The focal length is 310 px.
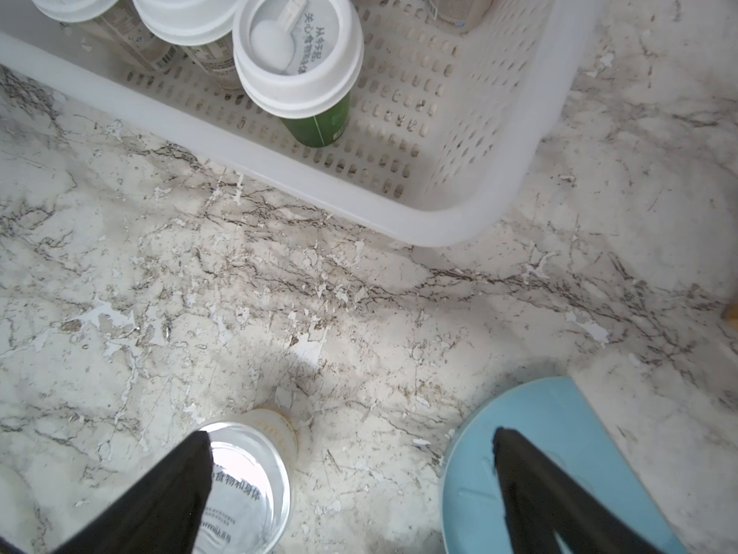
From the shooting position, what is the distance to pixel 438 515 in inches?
8.57

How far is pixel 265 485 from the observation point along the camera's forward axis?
0.161m

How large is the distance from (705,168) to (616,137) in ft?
0.206

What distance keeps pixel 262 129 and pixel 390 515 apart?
280 millimetres

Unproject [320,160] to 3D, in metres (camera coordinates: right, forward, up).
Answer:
(-0.038, 0.235, 0.083)

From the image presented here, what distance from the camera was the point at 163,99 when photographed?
238mm

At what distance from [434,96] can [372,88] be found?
0.048 meters

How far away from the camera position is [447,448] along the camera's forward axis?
22.2cm

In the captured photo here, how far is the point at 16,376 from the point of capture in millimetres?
224

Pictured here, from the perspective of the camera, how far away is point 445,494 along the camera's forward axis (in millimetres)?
207

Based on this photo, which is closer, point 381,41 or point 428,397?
point 428,397

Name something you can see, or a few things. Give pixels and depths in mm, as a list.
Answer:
- light blue dustpan [571,456]: 219 mm
- white perforated basket [452,225]: 129 mm

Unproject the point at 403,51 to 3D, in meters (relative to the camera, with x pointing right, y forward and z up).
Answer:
(0.026, 0.245, 0.165)

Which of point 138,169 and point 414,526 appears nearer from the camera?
point 414,526

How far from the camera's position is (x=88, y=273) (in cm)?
23.1

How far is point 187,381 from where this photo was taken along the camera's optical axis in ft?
0.736

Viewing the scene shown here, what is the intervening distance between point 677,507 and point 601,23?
1.057 ft
